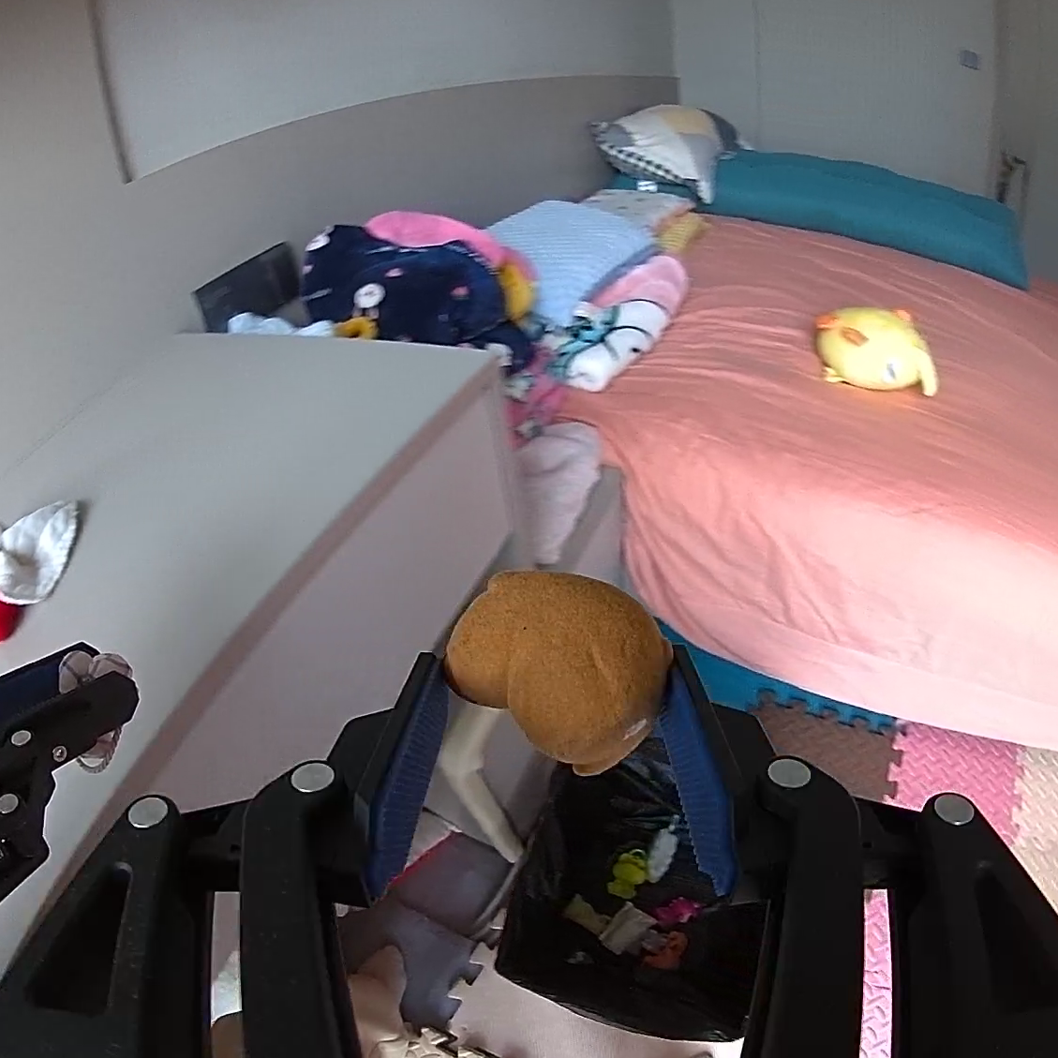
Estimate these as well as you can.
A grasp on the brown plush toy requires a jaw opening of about 1.7 inches.
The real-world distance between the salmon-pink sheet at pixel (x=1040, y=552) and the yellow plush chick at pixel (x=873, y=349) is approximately 16.3 inches.
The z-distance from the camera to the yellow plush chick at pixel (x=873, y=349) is 31.1 inches.
